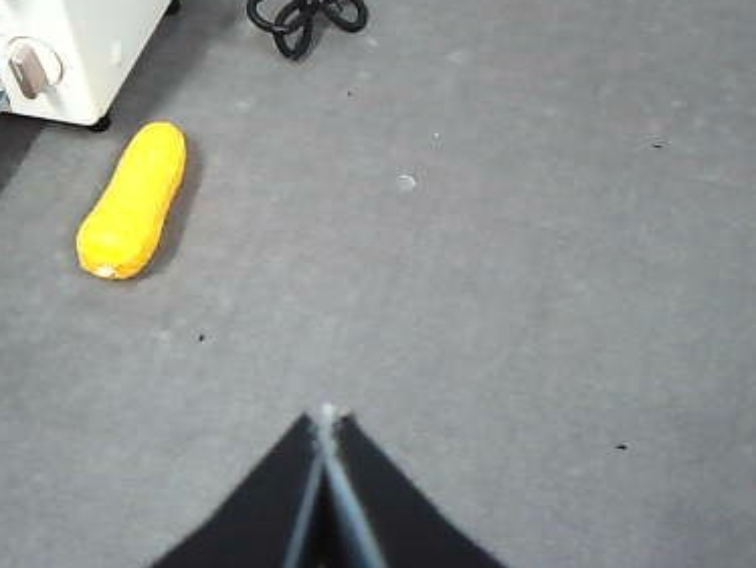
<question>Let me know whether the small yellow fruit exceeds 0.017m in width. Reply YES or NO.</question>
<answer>YES</answer>
